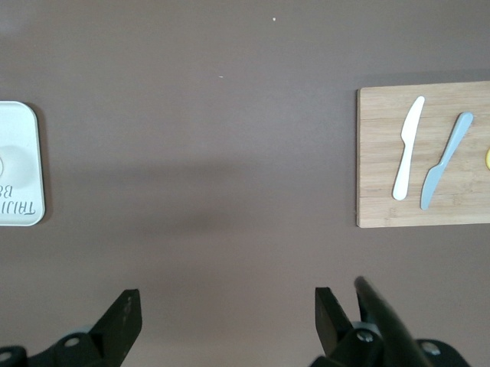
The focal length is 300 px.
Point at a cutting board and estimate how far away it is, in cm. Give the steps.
Position in the image: (460, 202)
Edges: (423, 85), (423, 225)
Span in the image = 225 - 85 = 140 px
Real span ≈ 24.0 cm
Distance from the camera = focal length * real span / span in the image = 300 * 24.0 / 140 = 51.4 cm
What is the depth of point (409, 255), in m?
0.534
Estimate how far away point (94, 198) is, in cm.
53.2
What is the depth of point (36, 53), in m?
0.498
